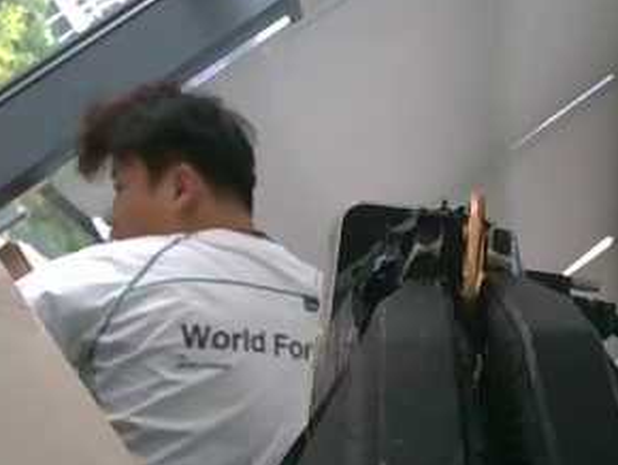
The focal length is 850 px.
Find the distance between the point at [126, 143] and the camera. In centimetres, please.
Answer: 109.4 centimetres
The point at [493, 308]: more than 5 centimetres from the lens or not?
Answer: Yes
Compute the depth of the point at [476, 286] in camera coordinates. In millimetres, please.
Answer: 91 millimetres
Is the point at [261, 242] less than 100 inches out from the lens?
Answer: Yes
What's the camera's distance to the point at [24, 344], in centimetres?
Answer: 62.3 centimetres
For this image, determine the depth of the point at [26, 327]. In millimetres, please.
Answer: 653 millimetres
